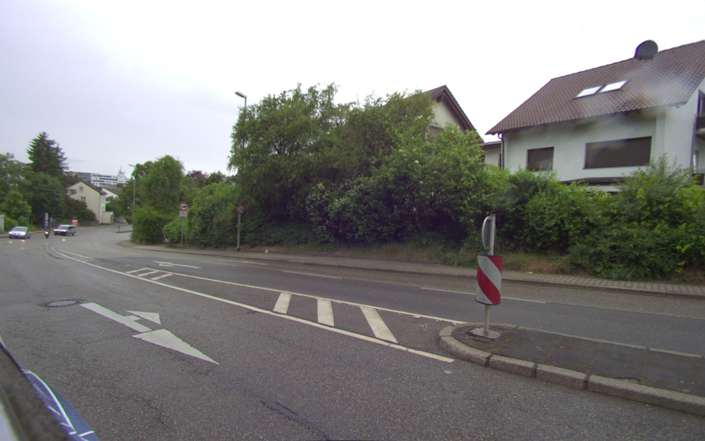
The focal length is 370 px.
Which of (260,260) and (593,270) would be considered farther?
(260,260)

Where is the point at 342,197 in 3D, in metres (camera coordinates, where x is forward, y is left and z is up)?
(19.04, 0.24, 1.11)

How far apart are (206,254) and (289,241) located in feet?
20.2

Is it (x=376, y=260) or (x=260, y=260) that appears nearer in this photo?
(x=376, y=260)

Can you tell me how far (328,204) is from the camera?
20.0m

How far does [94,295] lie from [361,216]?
37.8ft

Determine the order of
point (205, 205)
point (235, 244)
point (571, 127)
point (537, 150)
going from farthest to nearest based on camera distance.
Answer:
point (205, 205) → point (235, 244) → point (537, 150) → point (571, 127)

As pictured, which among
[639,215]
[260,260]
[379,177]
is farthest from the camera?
[260,260]

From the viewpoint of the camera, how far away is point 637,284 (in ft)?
31.2

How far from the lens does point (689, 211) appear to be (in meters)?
10.5

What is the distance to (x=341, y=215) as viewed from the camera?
59.3 ft

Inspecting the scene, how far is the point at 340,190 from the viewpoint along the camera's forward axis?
1898 centimetres

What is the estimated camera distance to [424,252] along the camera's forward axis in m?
15.5

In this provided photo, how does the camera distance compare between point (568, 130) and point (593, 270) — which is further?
point (568, 130)

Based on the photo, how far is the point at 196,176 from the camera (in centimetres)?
5748

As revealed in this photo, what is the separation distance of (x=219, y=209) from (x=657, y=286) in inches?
1000

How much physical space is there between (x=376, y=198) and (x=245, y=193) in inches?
333

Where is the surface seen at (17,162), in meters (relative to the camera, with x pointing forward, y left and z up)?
(73.57, 66.27, 11.09)

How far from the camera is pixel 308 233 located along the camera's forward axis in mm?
20861

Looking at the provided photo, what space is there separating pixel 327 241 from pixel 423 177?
22.1 feet

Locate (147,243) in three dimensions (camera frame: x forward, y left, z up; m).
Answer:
(41.91, 22.89, -2.63)

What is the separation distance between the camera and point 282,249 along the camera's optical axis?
21729mm

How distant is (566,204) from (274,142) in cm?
1479
